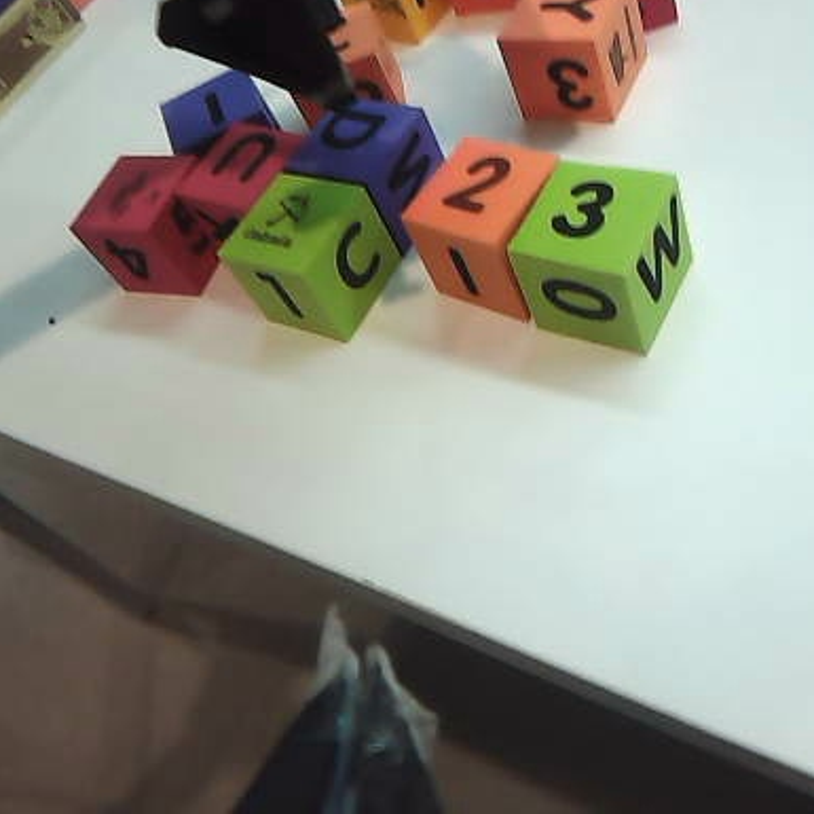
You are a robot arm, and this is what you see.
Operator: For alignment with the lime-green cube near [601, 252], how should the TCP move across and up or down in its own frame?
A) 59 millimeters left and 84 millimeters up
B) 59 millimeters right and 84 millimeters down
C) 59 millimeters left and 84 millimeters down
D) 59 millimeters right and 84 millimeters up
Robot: B) 59 millimeters right and 84 millimeters down
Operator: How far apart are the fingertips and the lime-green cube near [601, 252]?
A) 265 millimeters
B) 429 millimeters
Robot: A) 265 millimeters
